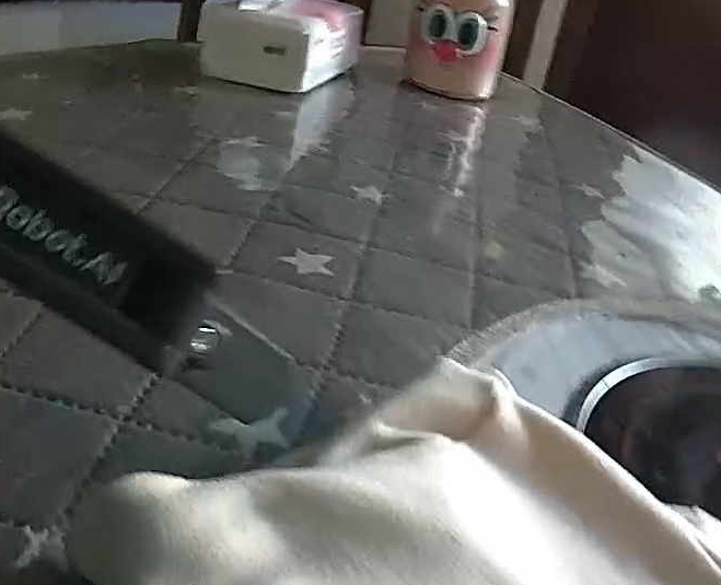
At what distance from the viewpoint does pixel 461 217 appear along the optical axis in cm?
45.4

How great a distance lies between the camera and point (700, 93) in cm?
222.6

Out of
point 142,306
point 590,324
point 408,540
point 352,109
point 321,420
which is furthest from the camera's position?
point 352,109

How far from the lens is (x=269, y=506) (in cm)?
19.4

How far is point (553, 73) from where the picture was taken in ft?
8.084

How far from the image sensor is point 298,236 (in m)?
0.387

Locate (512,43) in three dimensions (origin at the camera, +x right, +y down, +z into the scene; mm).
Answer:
(492, -805, 2496)

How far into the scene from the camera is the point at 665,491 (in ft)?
0.939

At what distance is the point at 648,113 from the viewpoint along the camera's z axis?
2.371 m

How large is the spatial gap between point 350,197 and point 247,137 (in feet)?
0.305

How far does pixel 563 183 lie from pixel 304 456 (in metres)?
0.381

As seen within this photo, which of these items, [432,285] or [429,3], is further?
[429,3]

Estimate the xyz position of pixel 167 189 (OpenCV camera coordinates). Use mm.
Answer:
(-96, -54, 406)

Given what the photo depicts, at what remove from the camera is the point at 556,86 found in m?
2.469

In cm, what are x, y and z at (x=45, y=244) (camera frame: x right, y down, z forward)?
(-4.6, -0.8, 11.5)

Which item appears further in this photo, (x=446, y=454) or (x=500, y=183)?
(x=500, y=183)

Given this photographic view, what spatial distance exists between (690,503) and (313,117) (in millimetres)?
371

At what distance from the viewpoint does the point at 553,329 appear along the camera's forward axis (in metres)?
0.370

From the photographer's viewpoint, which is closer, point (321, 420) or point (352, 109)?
point (321, 420)

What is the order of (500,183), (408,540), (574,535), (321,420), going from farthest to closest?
(500,183) > (321,420) > (574,535) > (408,540)

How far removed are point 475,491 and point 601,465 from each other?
0.160ft

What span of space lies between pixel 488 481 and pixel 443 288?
160mm

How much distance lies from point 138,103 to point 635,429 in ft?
1.220
